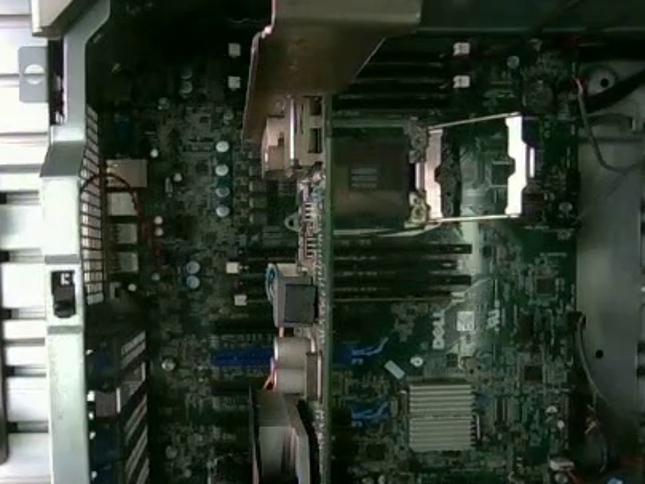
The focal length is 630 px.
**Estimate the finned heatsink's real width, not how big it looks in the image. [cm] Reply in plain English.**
I'd estimate 4.2 cm.

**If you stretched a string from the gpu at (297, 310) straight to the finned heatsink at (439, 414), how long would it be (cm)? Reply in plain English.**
Roughly 30.4 cm in a straight line.

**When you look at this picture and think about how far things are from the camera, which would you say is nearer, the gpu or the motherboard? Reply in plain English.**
The gpu sits closer.

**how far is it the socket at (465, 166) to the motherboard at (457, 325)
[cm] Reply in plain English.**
Straight line: 10.4 cm.

